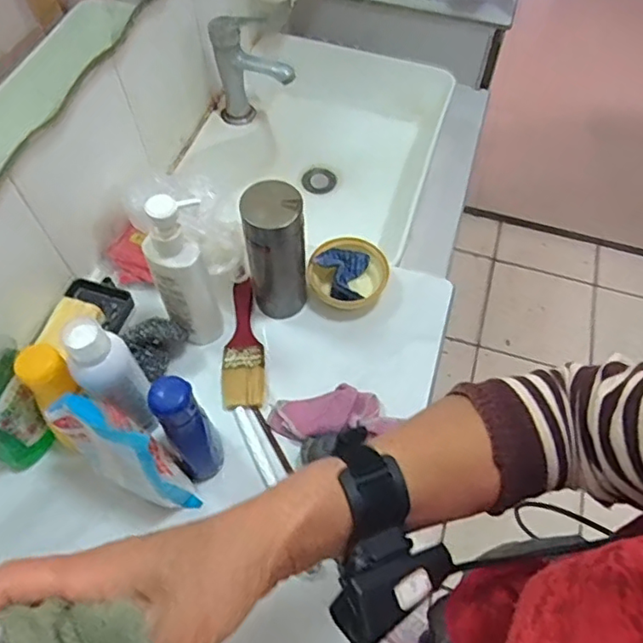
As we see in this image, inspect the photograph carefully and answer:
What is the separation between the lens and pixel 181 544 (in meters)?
0.293

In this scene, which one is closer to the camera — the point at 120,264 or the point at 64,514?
the point at 64,514

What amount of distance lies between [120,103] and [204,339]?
1.033 ft

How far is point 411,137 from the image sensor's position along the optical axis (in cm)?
105.1

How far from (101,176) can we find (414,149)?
0.575m

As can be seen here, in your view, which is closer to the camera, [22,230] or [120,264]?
[22,230]

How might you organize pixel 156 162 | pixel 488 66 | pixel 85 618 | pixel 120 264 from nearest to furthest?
1. pixel 85 618
2. pixel 120 264
3. pixel 156 162
4. pixel 488 66

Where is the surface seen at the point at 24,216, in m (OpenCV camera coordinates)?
(-0.311, -0.111, 0.613)

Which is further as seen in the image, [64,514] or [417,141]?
[417,141]

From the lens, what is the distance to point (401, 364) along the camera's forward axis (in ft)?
2.390

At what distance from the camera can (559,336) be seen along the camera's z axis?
166.3cm

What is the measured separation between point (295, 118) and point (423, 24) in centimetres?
33.8

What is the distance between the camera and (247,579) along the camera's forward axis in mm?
290

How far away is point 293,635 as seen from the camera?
0.583 m

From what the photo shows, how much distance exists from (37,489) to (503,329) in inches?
52.66

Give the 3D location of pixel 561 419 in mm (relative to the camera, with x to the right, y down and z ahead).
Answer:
(148, 60, 357)

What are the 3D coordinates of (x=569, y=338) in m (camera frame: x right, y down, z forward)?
(0.712, 0.048, 1.646)

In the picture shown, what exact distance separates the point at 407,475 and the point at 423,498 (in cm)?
1.8

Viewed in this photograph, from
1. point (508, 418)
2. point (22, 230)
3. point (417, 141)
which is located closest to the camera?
point (508, 418)

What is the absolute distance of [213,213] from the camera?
2.519 ft

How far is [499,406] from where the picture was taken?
0.357 metres

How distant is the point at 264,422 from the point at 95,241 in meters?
0.327

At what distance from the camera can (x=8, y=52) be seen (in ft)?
6.722
